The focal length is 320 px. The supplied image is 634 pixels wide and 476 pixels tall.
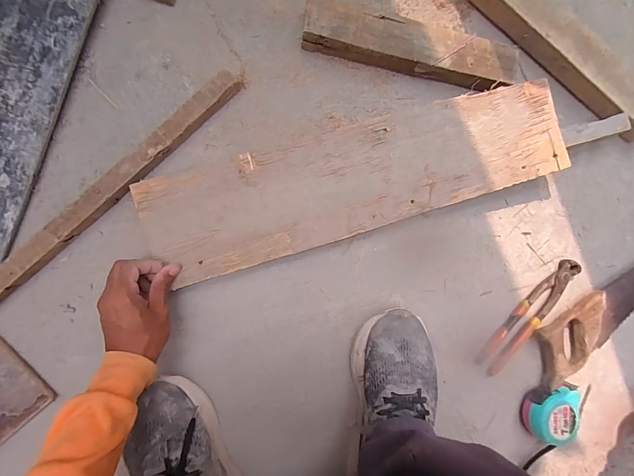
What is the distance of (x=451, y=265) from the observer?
0.49 meters

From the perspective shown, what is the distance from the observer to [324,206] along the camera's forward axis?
44.1 centimetres

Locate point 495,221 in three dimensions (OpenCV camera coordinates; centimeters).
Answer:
(27.9, -2.6, 50.5)

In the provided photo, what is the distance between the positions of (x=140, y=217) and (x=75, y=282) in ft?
0.43

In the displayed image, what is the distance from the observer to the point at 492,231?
0.51 m

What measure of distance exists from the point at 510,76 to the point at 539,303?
0.34m

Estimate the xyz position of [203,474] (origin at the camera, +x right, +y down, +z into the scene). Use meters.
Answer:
(-0.137, 0.285, 0.389)

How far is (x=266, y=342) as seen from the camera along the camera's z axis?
46.7 cm

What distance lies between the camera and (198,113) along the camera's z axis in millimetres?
415

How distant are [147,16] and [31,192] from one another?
0.28 m

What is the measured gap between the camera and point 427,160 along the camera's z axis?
1.491 feet

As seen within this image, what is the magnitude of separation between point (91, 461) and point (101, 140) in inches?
14.44

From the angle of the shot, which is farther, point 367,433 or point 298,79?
point 298,79

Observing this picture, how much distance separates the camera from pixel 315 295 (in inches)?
18.55

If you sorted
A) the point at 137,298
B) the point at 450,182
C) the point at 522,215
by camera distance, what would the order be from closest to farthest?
the point at 137,298 → the point at 450,182 → the point at 522,215

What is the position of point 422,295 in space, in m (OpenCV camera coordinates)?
(0.160, 0.088, 0.489)

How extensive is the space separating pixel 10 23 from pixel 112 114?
13.4 cm

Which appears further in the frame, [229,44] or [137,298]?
[229,44]

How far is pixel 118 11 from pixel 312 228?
383mm

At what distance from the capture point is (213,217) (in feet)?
1.40

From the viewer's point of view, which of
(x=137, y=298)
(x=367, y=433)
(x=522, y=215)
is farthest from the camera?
(x=522, y=215)

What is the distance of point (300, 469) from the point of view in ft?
1.56
